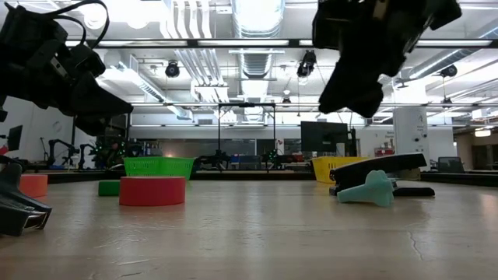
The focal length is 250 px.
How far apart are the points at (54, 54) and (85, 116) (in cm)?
10.4
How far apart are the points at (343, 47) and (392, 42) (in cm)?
4.3
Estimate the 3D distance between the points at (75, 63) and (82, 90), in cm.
5.2
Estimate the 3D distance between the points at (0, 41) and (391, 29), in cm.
52.7
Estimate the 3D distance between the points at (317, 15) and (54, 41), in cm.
32.8
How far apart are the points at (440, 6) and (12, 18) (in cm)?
59.8
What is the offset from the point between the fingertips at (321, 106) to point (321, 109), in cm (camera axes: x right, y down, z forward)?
0.1, 0.3, 0.5
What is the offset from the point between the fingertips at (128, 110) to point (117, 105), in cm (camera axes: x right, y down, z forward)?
-1.2, -0.7, -0.9
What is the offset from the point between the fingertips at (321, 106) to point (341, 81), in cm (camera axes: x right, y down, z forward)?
1.6, -2.3, -1.0
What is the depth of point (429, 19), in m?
0.274
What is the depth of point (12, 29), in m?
0.383
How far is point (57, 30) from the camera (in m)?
0.416
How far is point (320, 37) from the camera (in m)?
0.315
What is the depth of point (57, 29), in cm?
41.4
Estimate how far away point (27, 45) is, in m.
0.384
